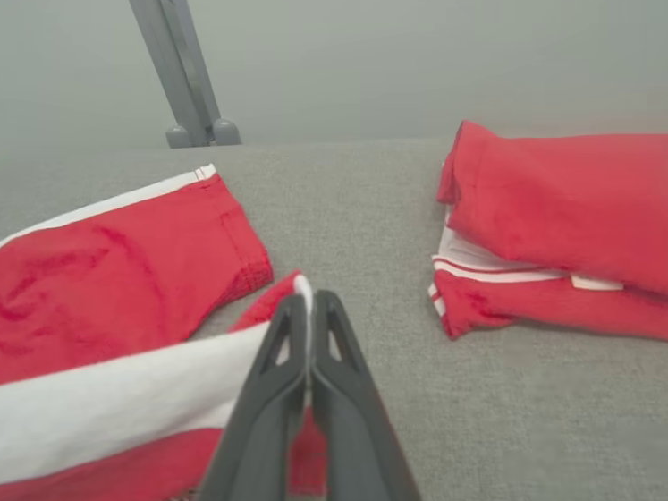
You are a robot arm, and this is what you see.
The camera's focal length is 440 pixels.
I want to know how far the point at <55, 301> is from the camera. Report lengths in centimetres. Leave out the unit. 25.8
Depth reading at the folded red jersey at <625, 230>, in centimetres? Leave out the unit. 24.7
dist the folded red jersey at <625, 230> to the garment at <26, 357>, in centimetres? Leave out the unit. 33.8
Next, the distance between the point at <55, 301> and the point at <569, 489>. Report lengths in centimetres. Leave out the unit. 28.8
Depth of the garment at <26, 357> from the viewer, in centimetres? Leave out the unit. 23.3
What is the distance between the point at <643, 62> and the point at <561, 2>, measured point to point, in centimetres? Leave out the unit. 13.9
Determine the distance from the point at <436, 2> to the point at <597, 425>. Report lengths in centimetres. Leave out the unit. 51.1
Which is nearer to the camera, would you say: the point at <643, 62> or the point at <569, 489>? point at <569, 489>
